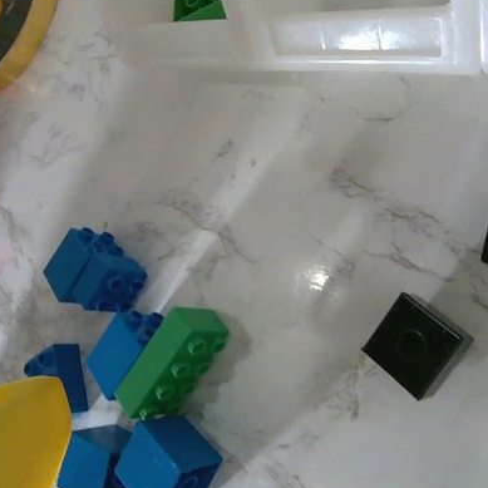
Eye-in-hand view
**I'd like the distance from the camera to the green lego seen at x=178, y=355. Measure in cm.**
Around 26.0cm.

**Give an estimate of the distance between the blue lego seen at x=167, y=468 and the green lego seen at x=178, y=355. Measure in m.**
Around 0.054m.

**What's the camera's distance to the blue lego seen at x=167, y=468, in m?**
The camera is 0.242m from the blue lego seen at x=167, y=468.

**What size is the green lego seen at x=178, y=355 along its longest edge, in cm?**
close to 6.9cm

